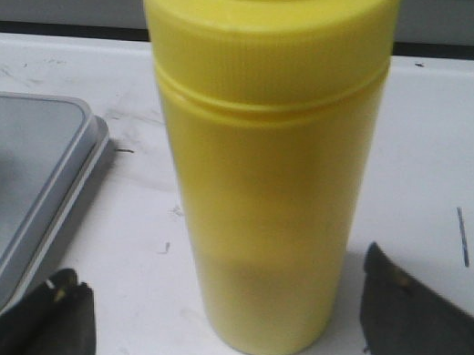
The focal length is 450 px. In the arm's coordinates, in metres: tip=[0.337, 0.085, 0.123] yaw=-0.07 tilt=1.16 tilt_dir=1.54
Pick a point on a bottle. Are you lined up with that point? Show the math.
Bottle: pixel (271, 55)
Where the gripper would land, going straight down: below the picture
Offset right in the picture ≈ 0.014 m
Offset up in the picture ≈ 0.022 m
Picture right, in the arm's axes = (cos(yaw), sin(yaw)) = (cos(-0.07), sin(-0.07)) = (0.998, -0.070)
Picture up, in the arm's axes = (-sin(yaw), cos(yaw)) = (0.070, 0.998)
Move = offset right × picture right + offset up × picture up = 0.014 × (0.998, -0.070) + 0.022 × (0.070, 0.998) = (0.016, 0.021) m
Target = tip + move = (0.337, 0.085) + (0.016, 0.021) = (0.353, 0.106) m
Length of the move = √(0.016² + 0.021²) = 0.026 m
Lined up (within 0.02 m)? 0.026 ≥ 0.02, so no
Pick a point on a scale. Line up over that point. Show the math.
Scale: pixel (28, 149)
Where the gripper would land, going straight down: below the picture
Offset right in the picture ≈ -0.116 m
Offset up in the picture ≈ 0.134 m
Picture right, in the arm's axes = (cos(yaw), sin(yaw)) = (cos(-0.07), sin(-0.07)) = (0.998, -0.070)
Picture up, in the arm's axes = (-sin(yaw), cos(yaw)) = (0.070, 0.998)
Move = offset right × picture right + offset up × picture up = -0.116 × (0.998, -0.070) + 0.134 × (0.070, 0.998) = (-0.106, 0.142) m
Target = tip + move = (0.337, 0.085) + (-0.106, 0.142) = (0.231, 0.227) m
Length of the move = √((-0.106)² + 0.142²) = 0.177 m
Lined up to begin with (within 0.02 m)? 0.177 ≥ 0.02, so no
